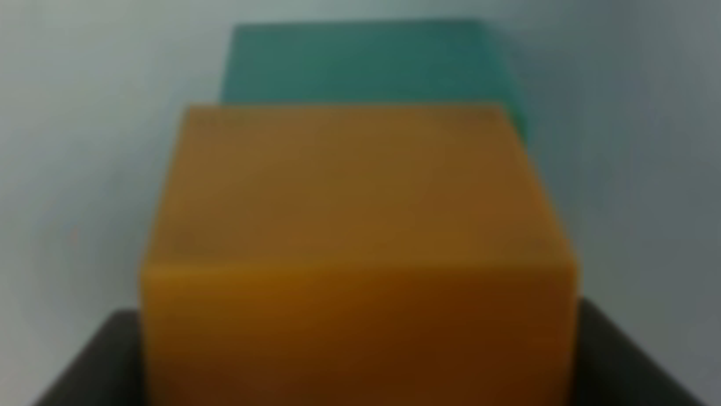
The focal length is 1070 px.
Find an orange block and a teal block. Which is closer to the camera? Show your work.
Orange block: pixel (359, 273), depth ~ 10.1 cm
Teal block: pixel (414, 62), depth ~ 15.1 cm
Comparison: 10.1 < 15.1
Closer: orange block
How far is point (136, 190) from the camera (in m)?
0.17
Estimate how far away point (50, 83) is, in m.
0.17
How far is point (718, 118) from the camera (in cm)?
17.4
